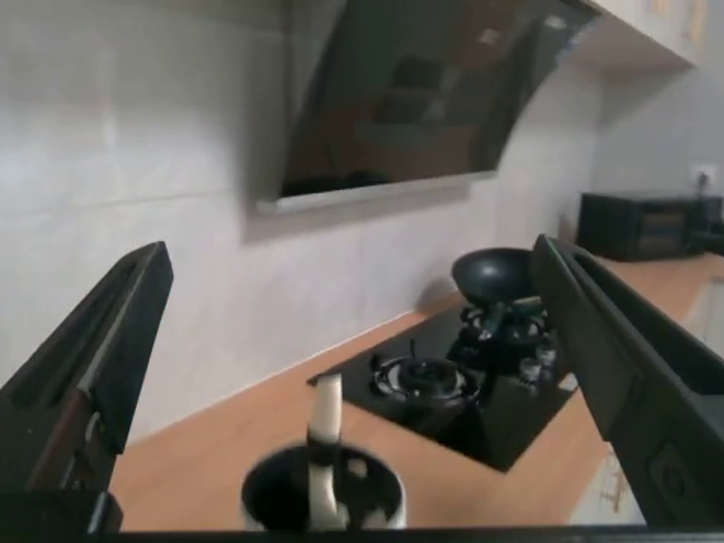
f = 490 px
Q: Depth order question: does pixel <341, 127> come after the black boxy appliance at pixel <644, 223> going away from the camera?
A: Nope
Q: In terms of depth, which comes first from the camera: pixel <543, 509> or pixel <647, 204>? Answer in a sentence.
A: It's pixel <543, 509>.
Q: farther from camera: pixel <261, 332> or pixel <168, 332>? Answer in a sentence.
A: I'd go with pixel <261, 332>.
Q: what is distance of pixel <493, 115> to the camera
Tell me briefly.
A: Around 122.2 cm.
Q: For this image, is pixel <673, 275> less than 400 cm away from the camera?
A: Yep
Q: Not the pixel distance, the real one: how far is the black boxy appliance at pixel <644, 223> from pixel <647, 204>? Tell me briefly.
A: Best guess: 7.2 cm.
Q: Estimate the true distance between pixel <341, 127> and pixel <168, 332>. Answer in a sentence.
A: My estimate is 46.6 cm.
